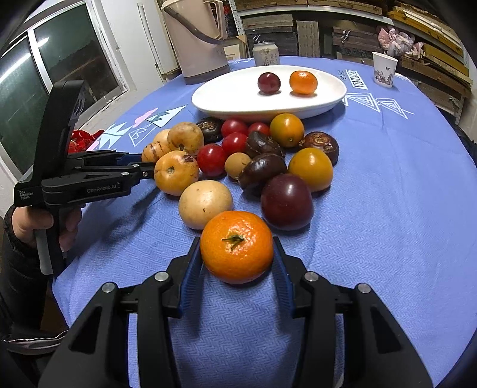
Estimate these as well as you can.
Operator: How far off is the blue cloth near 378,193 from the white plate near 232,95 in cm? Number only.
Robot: 29.8
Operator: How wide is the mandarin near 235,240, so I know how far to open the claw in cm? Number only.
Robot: 4.3
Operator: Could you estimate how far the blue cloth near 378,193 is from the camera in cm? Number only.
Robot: 12.9
